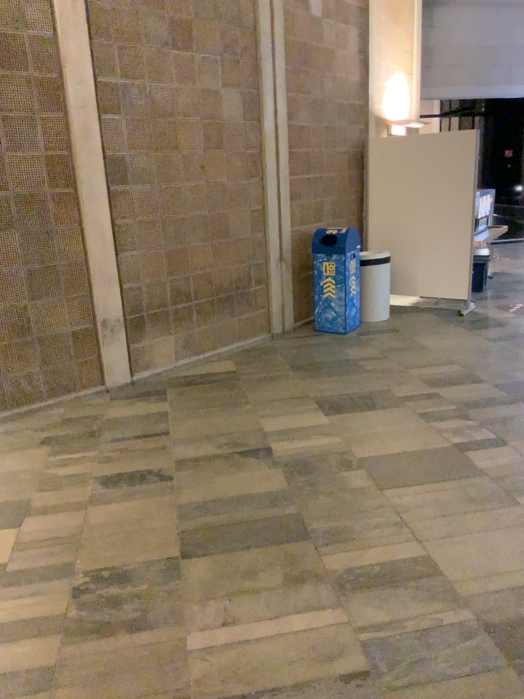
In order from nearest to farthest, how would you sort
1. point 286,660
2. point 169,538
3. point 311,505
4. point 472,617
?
point 286,660 → point 472,617 → point 169,538 → point 311,505

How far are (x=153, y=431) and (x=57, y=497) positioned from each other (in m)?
0.87

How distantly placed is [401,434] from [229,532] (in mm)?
1403

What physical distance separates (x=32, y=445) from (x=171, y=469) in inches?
41.7

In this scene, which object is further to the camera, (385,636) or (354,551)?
(354,551)

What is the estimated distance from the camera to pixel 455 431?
361 cm

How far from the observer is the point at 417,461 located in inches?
129

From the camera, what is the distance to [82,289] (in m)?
4.39

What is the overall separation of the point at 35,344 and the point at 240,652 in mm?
2911

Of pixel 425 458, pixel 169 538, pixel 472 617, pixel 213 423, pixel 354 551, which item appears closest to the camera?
pixel 472 617

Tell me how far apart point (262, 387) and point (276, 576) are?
2.18 metres

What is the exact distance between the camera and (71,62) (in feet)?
13.1

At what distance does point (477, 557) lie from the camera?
8.00 ft

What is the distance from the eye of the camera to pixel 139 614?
2.23m

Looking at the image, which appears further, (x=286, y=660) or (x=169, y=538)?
(x=169, y=538)

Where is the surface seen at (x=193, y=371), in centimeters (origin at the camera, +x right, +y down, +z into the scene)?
(-57, 25, 489)

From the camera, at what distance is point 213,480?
3203mm

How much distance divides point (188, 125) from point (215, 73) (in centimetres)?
55

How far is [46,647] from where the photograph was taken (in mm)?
2090

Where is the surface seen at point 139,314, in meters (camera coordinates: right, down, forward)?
(-1.00, -0.23, 4.75)

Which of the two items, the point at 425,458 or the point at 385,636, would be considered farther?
the point at 425,458

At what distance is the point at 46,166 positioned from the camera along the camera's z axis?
13.2 ft

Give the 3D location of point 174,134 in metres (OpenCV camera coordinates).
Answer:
(-0.71, -1.70, 4.74)
